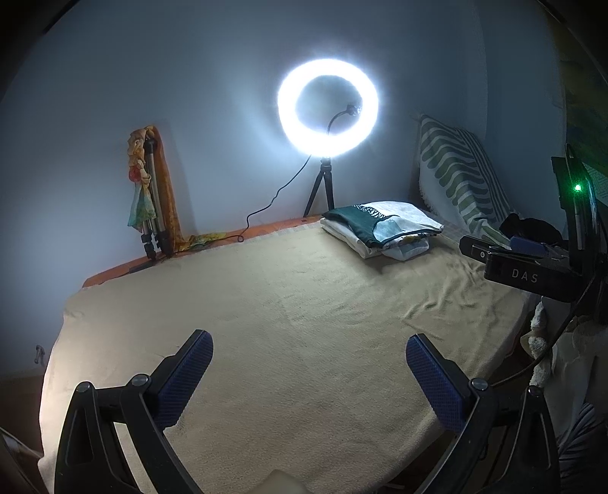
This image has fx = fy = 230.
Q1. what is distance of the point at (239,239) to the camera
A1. 0.581 metres.

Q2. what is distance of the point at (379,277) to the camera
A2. 0.432 metres.

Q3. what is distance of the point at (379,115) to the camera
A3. 0.653 metres.

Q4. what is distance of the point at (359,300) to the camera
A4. 0.377 metres.

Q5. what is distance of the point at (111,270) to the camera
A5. 0.465 metres.

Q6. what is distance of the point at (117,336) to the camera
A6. 0.287 metres.

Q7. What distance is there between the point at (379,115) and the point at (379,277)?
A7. 0.588 metres.

